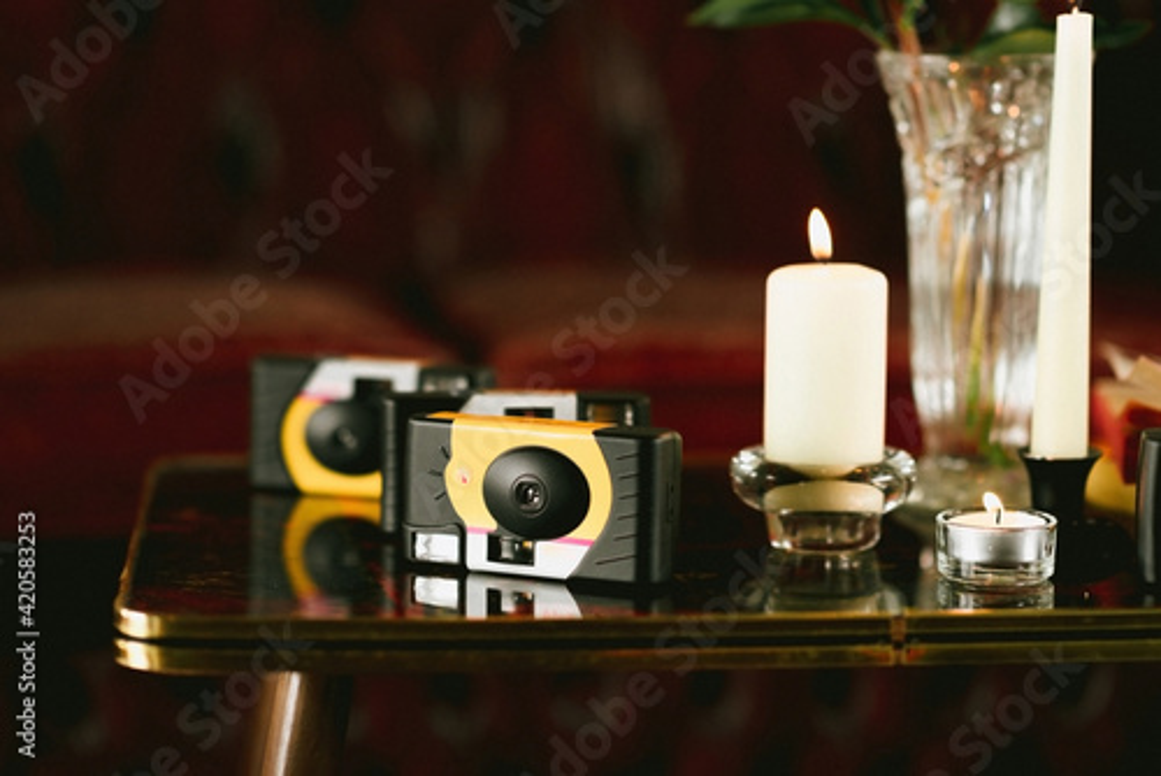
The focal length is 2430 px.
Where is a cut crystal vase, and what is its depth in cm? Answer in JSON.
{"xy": [971, 261], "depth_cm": 122.3}
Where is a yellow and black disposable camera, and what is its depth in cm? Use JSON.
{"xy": [542, 498], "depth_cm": 102.0}
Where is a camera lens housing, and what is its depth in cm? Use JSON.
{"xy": [535, 493], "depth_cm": 102.5}
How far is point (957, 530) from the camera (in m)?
1.01
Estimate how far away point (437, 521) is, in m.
1.05
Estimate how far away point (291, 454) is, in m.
1.24
